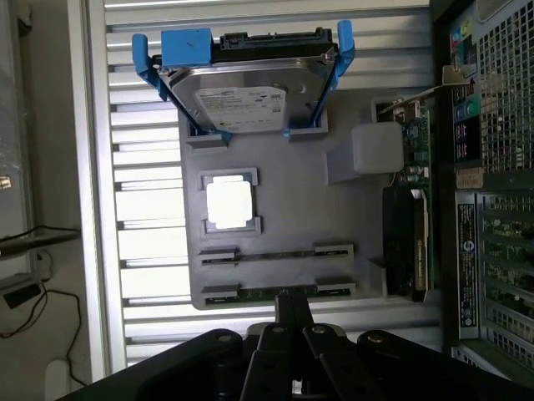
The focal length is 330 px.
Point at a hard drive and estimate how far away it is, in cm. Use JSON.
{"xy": [239, 83], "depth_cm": 19.8}
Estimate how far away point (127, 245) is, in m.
0.336
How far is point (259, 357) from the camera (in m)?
0.088
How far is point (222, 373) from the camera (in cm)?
9.5
